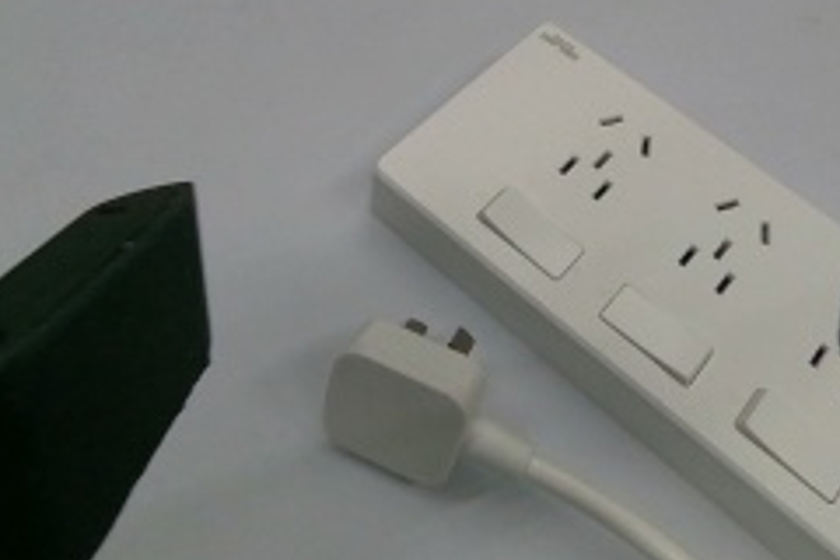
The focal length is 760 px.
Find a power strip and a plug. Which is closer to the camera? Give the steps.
Power strip: pixel (621, 239), depth ~ 21.9 cm
Plug: pixel (407, 383), depth ~ 17.9 cm
Depths: 17.9 < 21.9
Closer to the camera: plug
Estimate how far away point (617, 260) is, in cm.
21.5
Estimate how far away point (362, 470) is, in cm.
20.2
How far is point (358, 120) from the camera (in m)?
0.26
